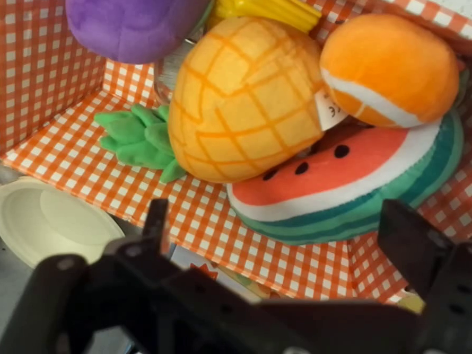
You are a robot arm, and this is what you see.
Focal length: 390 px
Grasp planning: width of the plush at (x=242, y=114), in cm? Probably around 7.0cm.
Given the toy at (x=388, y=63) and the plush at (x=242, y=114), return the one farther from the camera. My answer is the plush.
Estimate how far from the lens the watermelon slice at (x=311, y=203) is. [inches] About 7.7in from the camera.
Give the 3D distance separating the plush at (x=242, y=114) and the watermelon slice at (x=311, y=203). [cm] approx 5.8cm
